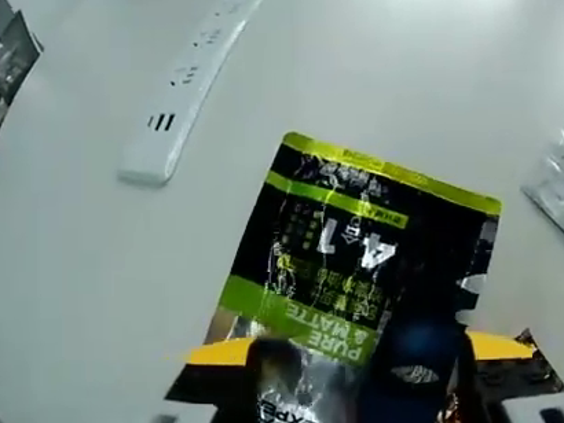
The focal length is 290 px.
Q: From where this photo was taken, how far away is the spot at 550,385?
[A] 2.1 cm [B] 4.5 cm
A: B
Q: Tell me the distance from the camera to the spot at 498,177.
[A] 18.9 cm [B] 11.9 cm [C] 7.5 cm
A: B
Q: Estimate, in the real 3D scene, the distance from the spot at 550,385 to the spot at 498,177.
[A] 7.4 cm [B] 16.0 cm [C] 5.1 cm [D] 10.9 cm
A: D
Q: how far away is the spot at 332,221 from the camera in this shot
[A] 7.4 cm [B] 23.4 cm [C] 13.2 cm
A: C
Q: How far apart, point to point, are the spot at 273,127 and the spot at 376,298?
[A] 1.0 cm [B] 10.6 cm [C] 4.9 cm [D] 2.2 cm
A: B
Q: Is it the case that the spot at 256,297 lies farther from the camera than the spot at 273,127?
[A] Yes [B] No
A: B
